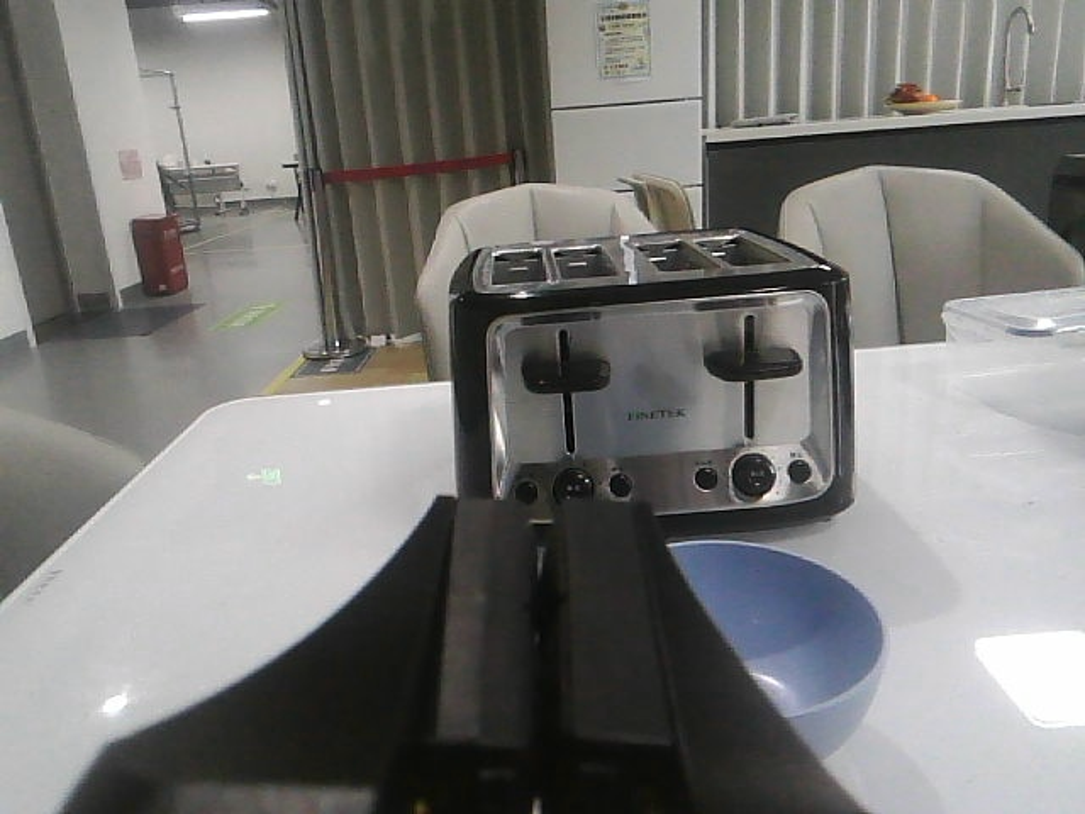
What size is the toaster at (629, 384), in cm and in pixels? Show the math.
True span: about 24.7 cm
Endpoints: (454, 393), (850, 374)
Span in pixels = sqrt((850 - 454)^2 + (393 - 374)^2) = 396 px
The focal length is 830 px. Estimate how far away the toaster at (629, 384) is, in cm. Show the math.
Depth = focal length * true span / span in pixels = 830 * 24.7 / 396 = 51.8 cm
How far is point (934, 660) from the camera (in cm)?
41.8
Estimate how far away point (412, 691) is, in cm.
7.3
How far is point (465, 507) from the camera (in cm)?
11.3
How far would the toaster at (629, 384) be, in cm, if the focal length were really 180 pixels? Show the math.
Depth = focal length * true span / span in pixels = 180 * 24.7 / 396 = 11.2 cm
